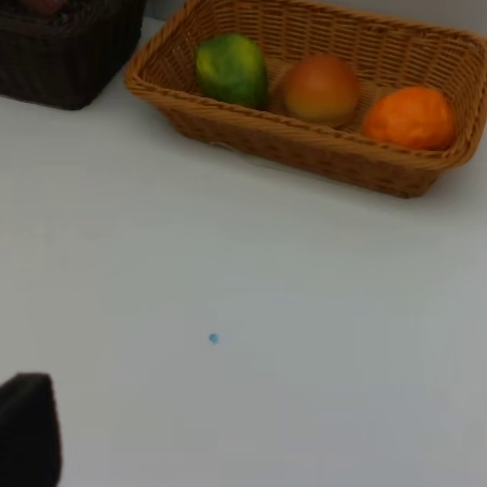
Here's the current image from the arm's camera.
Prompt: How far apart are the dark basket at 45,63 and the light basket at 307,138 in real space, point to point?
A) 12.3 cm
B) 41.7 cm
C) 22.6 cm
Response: C

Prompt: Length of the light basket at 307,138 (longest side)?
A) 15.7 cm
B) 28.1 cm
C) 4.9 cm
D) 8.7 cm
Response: B

